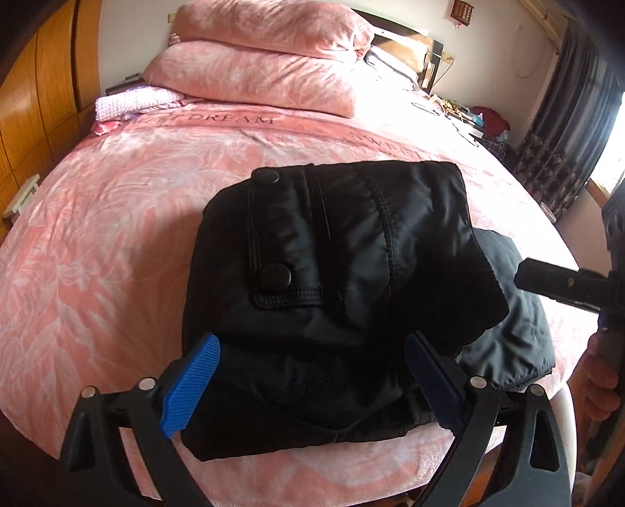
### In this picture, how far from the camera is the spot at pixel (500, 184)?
58.3 centimetres.

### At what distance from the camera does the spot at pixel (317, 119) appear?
51.0 centimetres.

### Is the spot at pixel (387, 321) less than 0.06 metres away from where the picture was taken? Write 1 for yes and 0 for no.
0

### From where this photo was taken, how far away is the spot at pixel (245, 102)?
51.3 centimetres.

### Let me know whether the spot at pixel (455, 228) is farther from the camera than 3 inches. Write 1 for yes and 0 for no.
1

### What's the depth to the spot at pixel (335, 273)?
13.8 centimetres.

